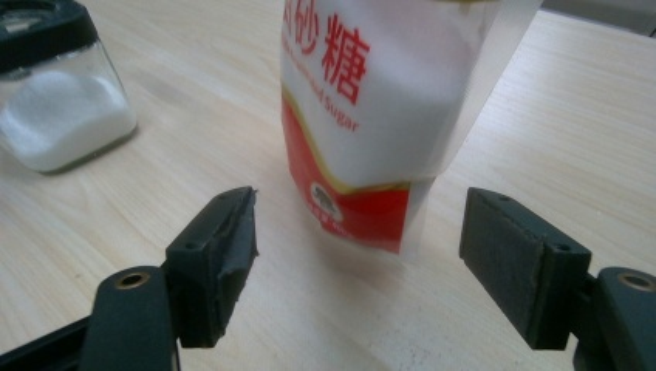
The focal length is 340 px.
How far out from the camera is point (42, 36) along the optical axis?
167 mm

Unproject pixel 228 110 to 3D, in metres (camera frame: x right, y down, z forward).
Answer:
(-0.078, -0.059, 0.263)

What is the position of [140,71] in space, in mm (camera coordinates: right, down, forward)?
(-169, -103, 302)

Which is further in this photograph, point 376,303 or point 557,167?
point 557,167

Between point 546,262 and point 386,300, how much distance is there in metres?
0.104

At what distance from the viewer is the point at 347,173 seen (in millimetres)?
126

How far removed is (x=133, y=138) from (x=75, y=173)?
43 mm

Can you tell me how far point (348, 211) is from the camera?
0.465 ft

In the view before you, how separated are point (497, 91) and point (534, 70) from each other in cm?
6.0

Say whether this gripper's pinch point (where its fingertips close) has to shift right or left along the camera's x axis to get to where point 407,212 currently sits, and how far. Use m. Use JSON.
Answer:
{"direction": "right", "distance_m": 0.024}

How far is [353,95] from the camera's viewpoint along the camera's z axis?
10.4 centimetres

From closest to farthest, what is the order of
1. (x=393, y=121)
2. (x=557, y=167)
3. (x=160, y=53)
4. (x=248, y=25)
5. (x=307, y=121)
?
(x=393, y=121), (x=307, y=121), (x=557, y=167), (x=160, y=53), (x=248, y=25)

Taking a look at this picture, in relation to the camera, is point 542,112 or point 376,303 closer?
point 376,303

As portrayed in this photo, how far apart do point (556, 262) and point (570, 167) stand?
199 mm

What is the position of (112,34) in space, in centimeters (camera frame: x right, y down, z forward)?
(-22.6, -15.8, 35.0)

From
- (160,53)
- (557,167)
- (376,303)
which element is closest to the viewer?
(376,303)

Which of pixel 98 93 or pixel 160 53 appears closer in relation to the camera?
pixel 98 93

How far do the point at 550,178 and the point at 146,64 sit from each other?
0.344 m

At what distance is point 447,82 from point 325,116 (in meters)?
0.045

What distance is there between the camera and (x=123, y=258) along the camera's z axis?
0.580ft

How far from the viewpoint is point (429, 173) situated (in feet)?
0.394

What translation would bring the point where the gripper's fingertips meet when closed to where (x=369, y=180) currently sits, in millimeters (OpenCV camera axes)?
(6, -8, 11)

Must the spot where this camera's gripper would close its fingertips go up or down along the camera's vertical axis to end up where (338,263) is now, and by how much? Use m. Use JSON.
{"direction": "down", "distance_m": 0.034}

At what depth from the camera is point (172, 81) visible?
291 mm

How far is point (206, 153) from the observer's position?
23.0 cm

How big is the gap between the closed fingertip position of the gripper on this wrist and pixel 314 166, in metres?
0.038

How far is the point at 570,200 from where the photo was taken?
205 millimetres
